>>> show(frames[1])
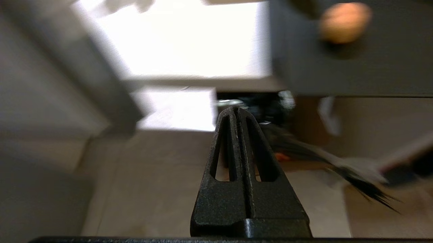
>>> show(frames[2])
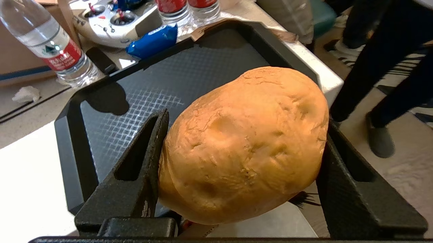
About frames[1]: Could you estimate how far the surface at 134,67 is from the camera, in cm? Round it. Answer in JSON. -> {"result_cm": 47}
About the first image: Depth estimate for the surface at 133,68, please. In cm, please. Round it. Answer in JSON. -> {"result_cm": 47}
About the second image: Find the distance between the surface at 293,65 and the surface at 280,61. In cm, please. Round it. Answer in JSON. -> {"result_cm": 3}
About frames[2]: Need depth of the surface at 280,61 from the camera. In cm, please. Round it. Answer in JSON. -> {"result_cm": 40}
